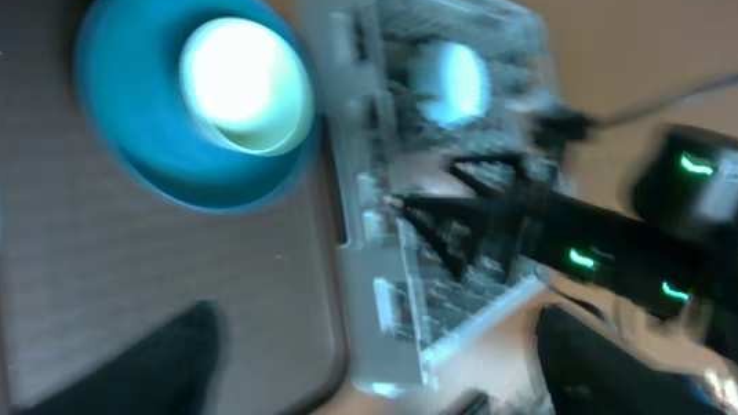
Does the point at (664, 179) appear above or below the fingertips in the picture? above
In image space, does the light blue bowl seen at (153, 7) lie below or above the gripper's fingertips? above
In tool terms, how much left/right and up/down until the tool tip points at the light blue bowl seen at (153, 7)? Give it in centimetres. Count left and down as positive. (18.2, -3.0)
